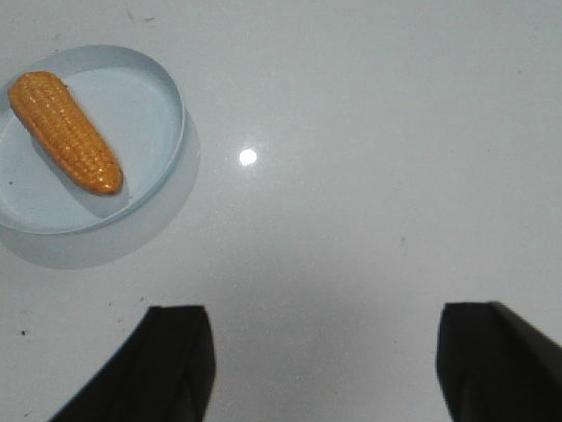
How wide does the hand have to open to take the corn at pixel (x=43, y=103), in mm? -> 39
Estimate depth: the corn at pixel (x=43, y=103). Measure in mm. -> 417
